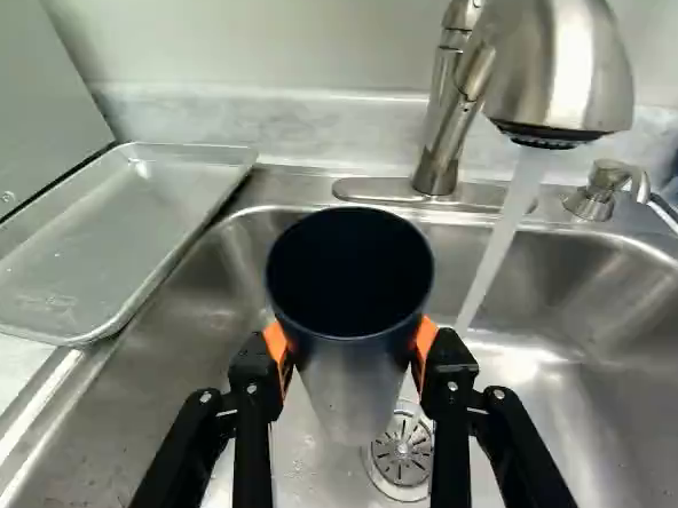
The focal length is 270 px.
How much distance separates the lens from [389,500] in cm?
30.6

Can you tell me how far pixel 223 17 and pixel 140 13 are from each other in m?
0.120

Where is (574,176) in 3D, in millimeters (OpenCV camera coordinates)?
(339, -111, 384)

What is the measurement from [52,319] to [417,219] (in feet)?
1.246

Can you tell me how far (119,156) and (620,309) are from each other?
2.391ft

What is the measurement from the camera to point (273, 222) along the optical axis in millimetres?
377

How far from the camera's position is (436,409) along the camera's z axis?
112mm

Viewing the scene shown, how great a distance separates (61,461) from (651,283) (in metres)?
0.573

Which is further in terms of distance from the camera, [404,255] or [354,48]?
[354,48]

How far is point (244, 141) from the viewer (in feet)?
1.468

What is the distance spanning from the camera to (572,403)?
34.6cm

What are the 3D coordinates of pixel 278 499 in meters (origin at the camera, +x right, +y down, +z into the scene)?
(-0.071, 0.292, 0.308)

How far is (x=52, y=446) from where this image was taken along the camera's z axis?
0.192m

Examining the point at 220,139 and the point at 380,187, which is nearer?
the point at 380,187

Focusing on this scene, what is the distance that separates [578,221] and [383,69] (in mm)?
315

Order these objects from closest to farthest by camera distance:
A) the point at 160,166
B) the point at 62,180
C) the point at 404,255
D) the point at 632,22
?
the point at 404,255
the point at 632,22
the point at 62,180
the point at 160,166

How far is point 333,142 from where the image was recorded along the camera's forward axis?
42.4 centimetres

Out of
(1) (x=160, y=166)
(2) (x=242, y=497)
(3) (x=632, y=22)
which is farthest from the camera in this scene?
(1) (x=160, y=166)

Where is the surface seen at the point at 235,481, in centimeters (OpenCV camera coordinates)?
(-3.4, 7.5, 8.6)

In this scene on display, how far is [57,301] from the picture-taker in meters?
0.266

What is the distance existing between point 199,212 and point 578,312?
517 mm

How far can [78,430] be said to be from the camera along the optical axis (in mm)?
205

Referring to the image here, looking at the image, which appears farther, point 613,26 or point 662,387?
point 662,387
